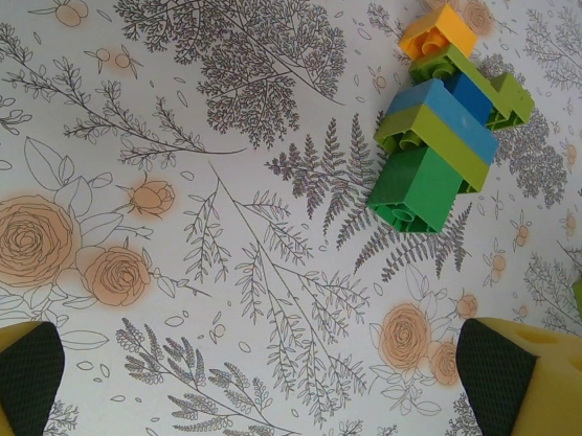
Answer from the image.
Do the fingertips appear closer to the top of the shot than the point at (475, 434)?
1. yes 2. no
1
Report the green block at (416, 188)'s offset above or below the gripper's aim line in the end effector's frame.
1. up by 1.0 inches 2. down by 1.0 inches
2
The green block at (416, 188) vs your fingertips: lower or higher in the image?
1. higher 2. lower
1
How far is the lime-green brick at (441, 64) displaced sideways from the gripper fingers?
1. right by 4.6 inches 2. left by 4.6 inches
1
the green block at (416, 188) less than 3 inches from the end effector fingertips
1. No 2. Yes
1
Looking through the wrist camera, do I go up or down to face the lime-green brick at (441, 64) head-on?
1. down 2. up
2
